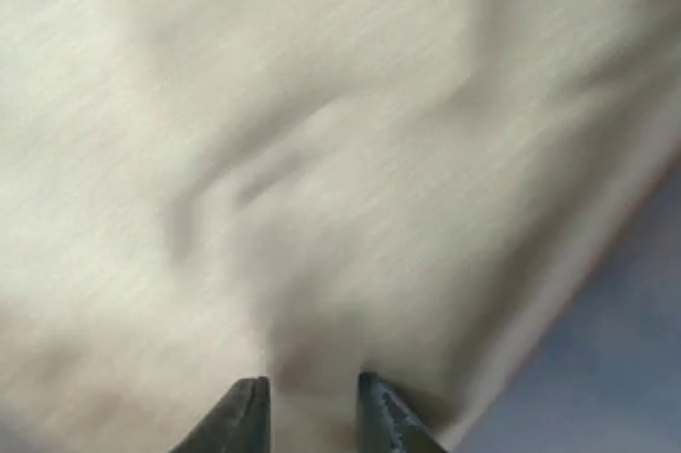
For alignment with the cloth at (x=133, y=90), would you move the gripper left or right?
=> Left.
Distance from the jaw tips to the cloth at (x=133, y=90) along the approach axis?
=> Approximately 0.9 inches.
